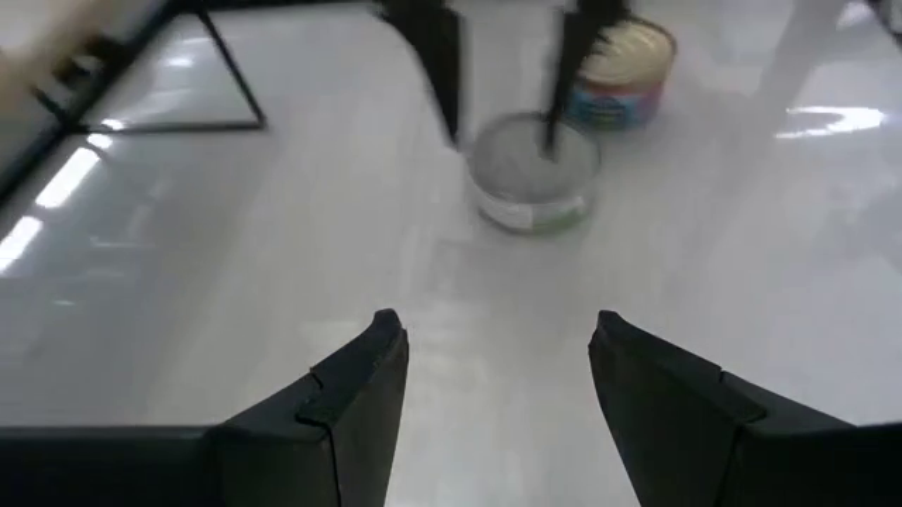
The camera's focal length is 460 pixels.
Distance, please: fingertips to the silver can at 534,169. approximately 169 mm
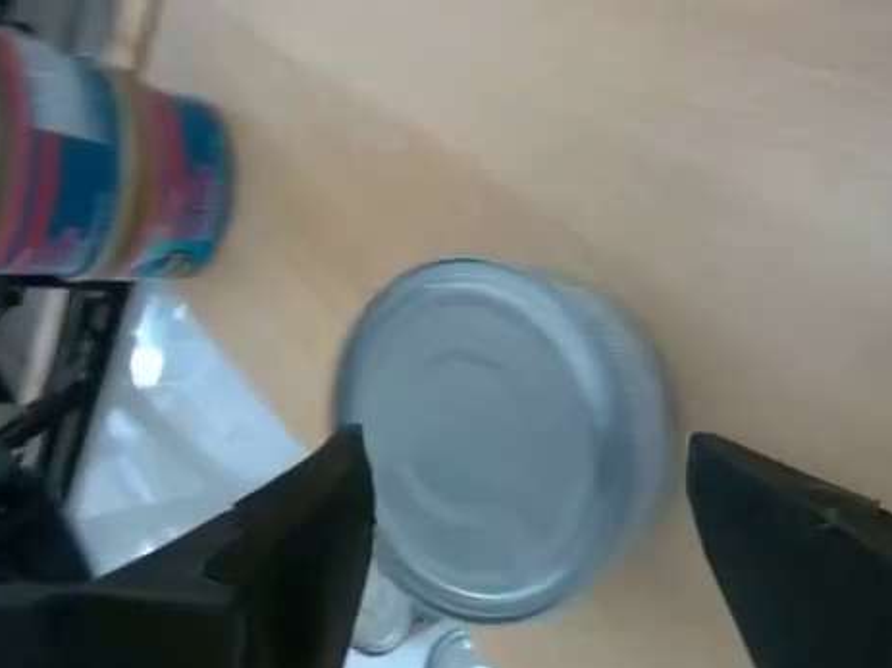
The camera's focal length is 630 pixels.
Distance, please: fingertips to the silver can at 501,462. approximately 20 mm
